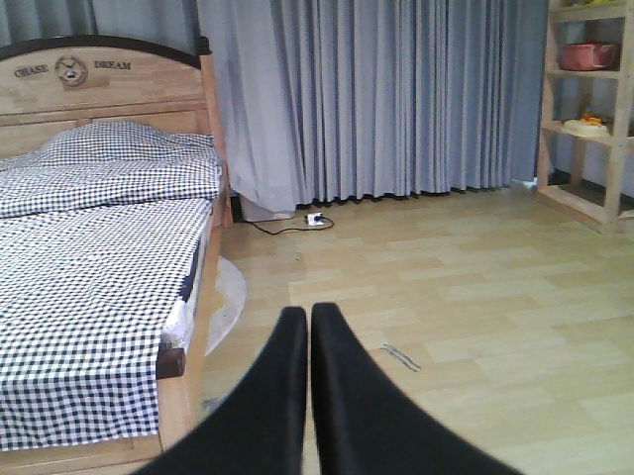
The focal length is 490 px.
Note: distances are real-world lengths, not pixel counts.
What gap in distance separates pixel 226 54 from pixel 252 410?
307.3 cm

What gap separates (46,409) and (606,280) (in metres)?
1.98

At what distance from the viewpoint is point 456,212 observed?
3.12 metres

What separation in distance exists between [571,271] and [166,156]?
2.00 m

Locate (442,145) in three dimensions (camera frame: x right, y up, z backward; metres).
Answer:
(0.910, 0.479, -3.306)

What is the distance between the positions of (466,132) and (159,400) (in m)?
2.81

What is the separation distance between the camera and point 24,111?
2758mm

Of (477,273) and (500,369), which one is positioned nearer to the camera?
(500,369)

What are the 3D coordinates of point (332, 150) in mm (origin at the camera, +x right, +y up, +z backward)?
(171, 441, -3258)

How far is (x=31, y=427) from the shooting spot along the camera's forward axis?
1.01 meters

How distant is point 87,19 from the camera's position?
282.6 cm

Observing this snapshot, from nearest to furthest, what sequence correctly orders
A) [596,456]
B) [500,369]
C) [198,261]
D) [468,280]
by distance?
[596,456], [198,261], [500,369], [468,280]

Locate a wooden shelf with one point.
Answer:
(584,119)

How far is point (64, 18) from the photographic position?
2.82 m

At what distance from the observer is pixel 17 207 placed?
6.273ft

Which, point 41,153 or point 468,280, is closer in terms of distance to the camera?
point 468,280

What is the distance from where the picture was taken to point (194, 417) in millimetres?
1105

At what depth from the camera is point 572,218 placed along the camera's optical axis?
260.3 cm
